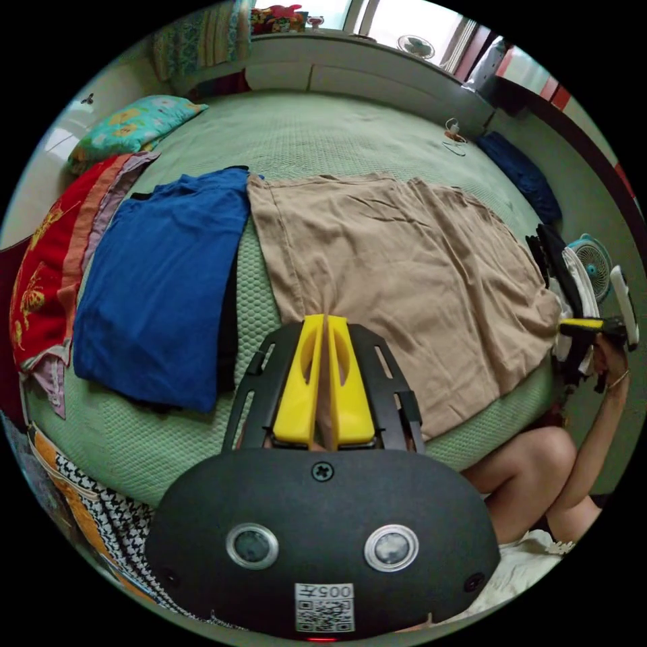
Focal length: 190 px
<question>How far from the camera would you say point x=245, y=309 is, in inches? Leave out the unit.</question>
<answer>9.2</answer>
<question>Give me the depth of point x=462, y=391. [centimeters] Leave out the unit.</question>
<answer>25.1</answer>
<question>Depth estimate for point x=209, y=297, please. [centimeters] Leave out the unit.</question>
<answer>20.6</answer>
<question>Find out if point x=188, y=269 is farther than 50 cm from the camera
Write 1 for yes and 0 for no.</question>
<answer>0</answer>
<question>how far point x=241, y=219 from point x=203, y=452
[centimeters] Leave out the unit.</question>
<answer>34.5</answer>
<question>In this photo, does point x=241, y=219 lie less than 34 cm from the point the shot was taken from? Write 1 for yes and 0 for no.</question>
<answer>1</answer>
